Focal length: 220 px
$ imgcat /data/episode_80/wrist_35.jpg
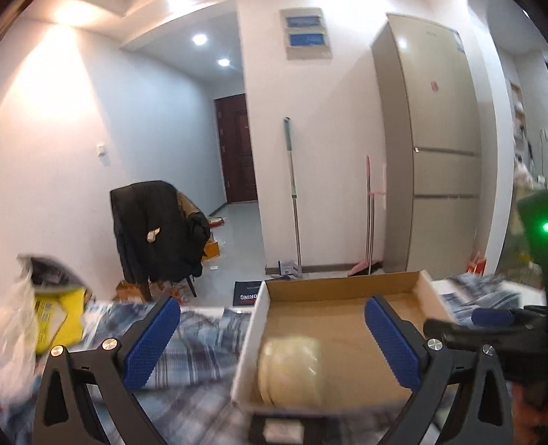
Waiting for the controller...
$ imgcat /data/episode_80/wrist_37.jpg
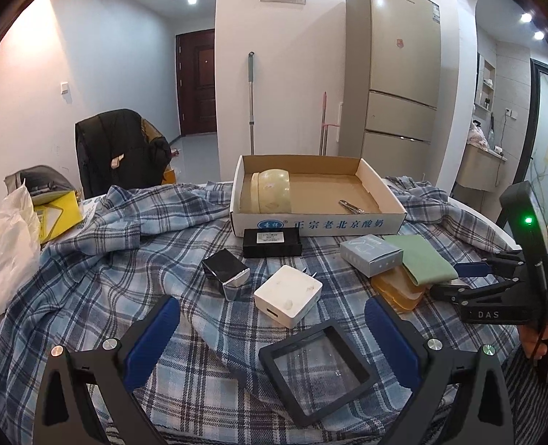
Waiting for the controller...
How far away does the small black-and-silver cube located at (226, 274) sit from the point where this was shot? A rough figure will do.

194 millimetres

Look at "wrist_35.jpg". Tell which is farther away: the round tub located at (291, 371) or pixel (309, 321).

pixel (309, 321)

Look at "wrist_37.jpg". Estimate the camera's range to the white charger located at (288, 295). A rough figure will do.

186 millimetres

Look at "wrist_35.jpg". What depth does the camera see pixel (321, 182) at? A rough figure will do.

1513 millimetres

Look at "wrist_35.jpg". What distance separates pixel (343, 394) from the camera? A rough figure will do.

165 millimetres

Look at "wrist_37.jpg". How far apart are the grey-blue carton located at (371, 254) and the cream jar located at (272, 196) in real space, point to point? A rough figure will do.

127 millimetres

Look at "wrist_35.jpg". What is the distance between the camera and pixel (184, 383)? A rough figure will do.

187 millimetres

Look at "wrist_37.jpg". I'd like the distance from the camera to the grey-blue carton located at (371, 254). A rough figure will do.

208 millimetres

